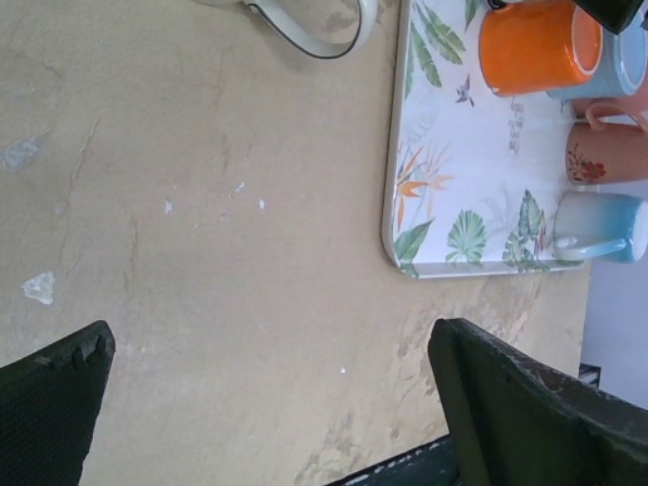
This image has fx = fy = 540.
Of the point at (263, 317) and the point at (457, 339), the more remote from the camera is the point at (263, 317).
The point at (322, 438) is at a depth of 442 millimeters.
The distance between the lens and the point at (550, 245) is 688 millimeters.
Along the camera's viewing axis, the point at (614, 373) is 842 millimeters out.
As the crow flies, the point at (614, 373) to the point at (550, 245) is 300 millimeters.
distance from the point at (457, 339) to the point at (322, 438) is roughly 331 millimeters
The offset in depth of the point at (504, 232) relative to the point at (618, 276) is -231 millimeters.
